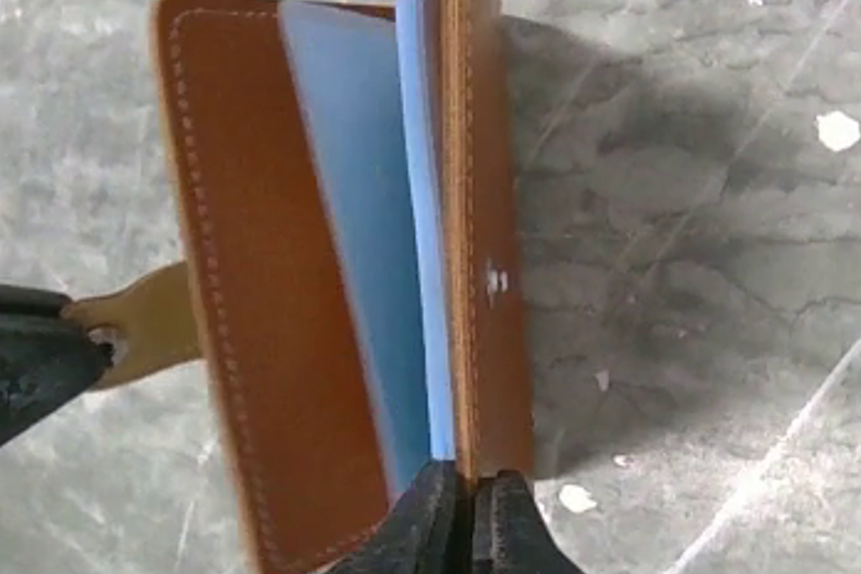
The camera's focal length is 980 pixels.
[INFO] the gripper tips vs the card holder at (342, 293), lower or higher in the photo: Lower.
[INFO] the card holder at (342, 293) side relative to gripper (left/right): Left.
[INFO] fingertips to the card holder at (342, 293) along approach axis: 4.4 centimetres.
